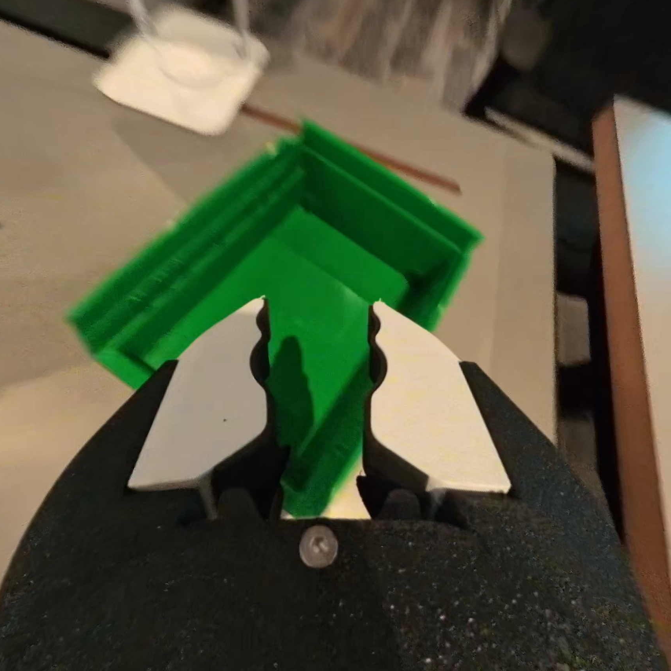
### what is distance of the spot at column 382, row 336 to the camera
Around 10.4 cm.

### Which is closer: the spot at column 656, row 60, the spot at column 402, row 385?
The spot at column 402, row 385 is in front.

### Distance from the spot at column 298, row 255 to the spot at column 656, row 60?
Close to 101.0 cm.

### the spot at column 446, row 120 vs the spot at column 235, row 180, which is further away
The spot at column 446, row 120 sits farther back.

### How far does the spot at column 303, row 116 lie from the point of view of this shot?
I'd say 46.0 cm.

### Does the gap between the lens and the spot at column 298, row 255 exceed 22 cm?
Yep

